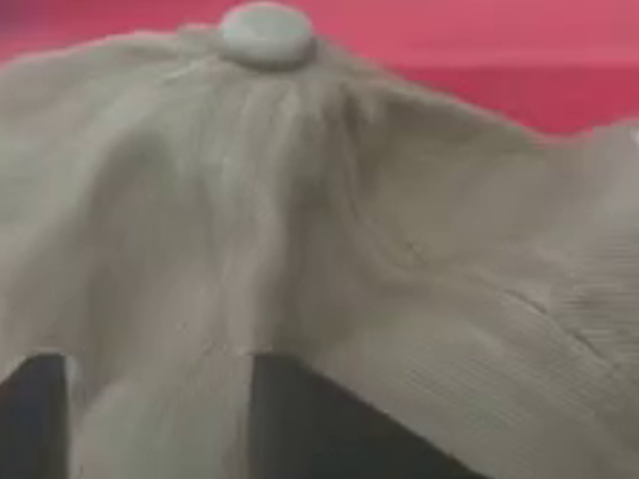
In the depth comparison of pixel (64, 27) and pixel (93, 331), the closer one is pixel (93, 331).
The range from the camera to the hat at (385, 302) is 5.1 in.
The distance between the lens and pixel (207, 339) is 4.9 in.
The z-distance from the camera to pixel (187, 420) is 4.8 in.
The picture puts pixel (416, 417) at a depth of 4.7 in.
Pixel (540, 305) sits 5.0 in from the camera.
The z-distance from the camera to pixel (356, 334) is 5.0 in.
